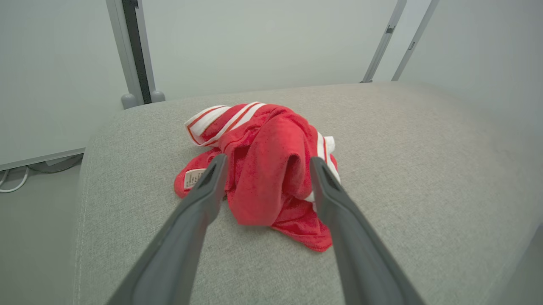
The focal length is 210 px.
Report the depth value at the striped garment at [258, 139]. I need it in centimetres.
About 16.8cm
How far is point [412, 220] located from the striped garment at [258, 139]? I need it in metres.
About 0.225m
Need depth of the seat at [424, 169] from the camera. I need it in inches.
About 12.8in
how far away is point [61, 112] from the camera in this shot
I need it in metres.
About 0.543m
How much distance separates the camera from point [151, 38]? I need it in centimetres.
About 54.8cm
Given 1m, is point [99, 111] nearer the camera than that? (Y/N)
Y
